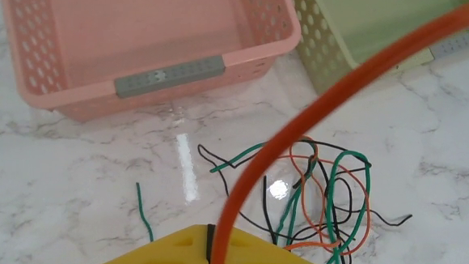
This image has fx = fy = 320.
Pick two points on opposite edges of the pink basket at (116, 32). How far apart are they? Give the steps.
Physical size ~ 21.2 cm
Opposite edges: (9, 36), (299, 36)
Size in pixels = 299 - 9 = 290 px
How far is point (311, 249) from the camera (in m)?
0.285
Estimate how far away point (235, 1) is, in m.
0.327
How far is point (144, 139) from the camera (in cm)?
29.9
